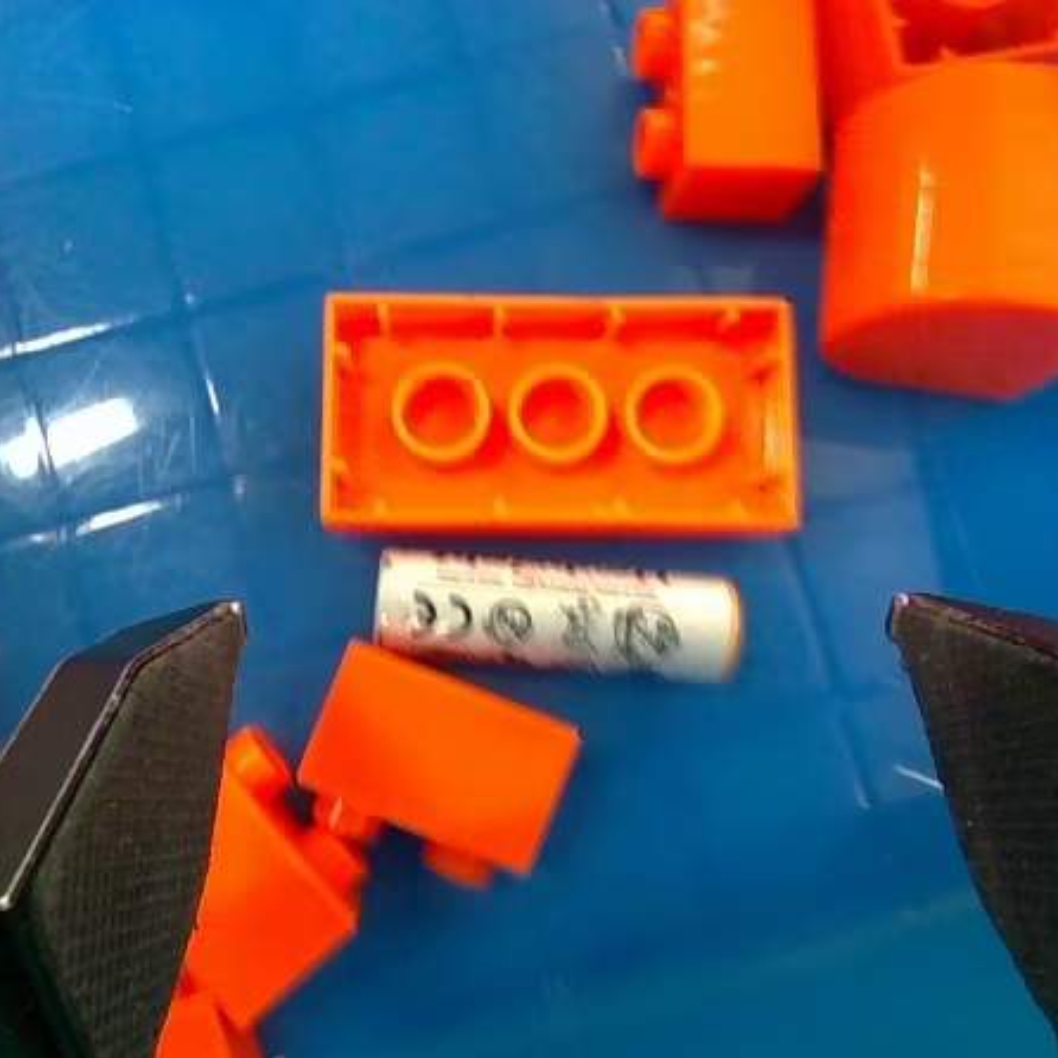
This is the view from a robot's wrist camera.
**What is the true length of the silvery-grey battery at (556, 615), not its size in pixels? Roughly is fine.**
5 centimeters

